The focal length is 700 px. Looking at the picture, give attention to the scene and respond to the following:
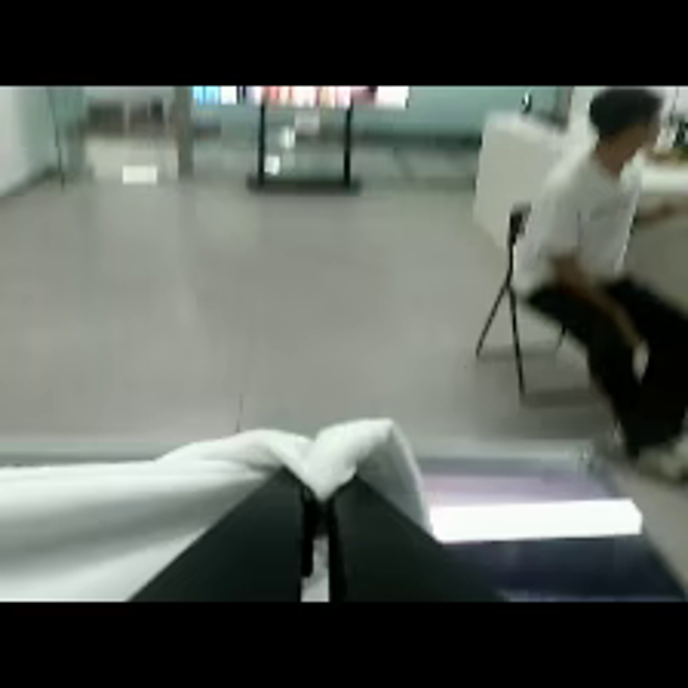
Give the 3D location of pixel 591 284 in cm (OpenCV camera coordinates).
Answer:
(79.7, -26.8, 192.8)

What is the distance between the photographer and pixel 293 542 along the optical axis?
0.396 feet

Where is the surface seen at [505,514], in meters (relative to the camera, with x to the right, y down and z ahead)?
(0.347, 0.223, 1.190)

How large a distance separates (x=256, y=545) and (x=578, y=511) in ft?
3.980

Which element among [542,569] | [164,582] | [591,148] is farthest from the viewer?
[591,148]

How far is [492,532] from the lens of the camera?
114.4 cm

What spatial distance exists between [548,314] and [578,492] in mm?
913

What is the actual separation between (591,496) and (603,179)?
91.9 cm

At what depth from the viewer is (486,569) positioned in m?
1.070

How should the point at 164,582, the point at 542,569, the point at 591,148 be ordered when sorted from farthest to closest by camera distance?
the point at 591,148, the point at 542,569, the point at 164,582

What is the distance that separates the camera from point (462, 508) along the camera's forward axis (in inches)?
47.13

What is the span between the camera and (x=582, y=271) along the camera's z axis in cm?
192.5

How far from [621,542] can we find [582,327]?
3.115 ft

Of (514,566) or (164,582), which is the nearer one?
(164,582)

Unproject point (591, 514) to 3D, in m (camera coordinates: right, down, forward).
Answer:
(0.498, 0.226, 1.204)

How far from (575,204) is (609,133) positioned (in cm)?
19.5

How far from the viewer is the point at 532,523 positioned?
1.171 m

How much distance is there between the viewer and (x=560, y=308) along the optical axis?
1.999 m

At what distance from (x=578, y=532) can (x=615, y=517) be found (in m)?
0.095

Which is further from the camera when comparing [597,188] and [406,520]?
[597,188]

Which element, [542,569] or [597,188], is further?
[597,188]

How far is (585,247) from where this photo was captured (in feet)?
6.206

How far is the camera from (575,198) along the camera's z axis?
1825 mm
